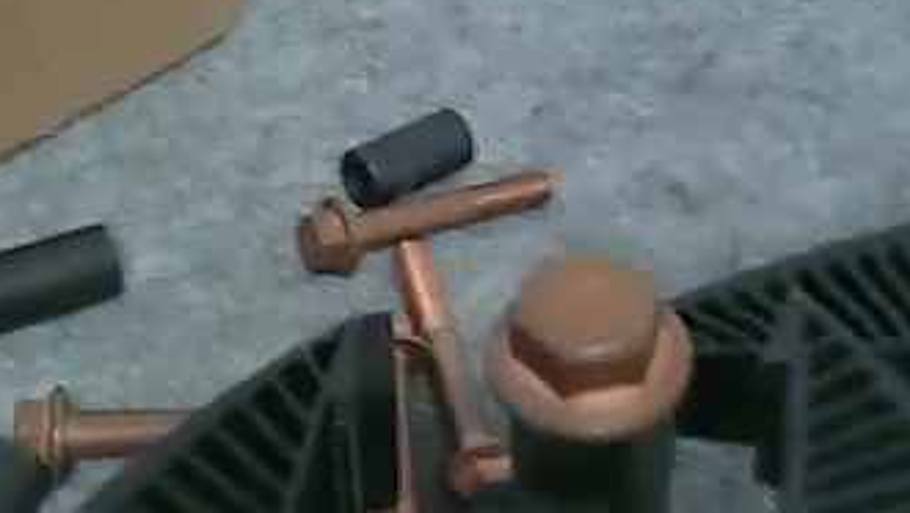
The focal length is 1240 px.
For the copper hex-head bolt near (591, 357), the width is 20 millimeters.
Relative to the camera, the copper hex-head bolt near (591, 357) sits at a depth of 121 millimeters.
